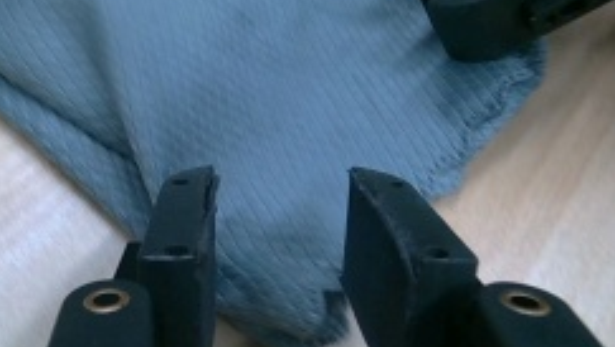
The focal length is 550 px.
From the look of it, the surface at 590,186 is 158mm from the camera.
Relative to the surface at 484,315, the surface at 26,6 is further back by 55mm.
A string stretched from the surface at 127,89 to the surface at 590,186 would measure 123mm.
Seen from the camera, the surface at 206,77 lies at a depth of 127mm.
The depth of the surface at 127,89 is 119mm.
The camera is separated from the surface at 24,135 by 121mm.
The estimated depth of the surface at 264,264 from the camera is 103mm.
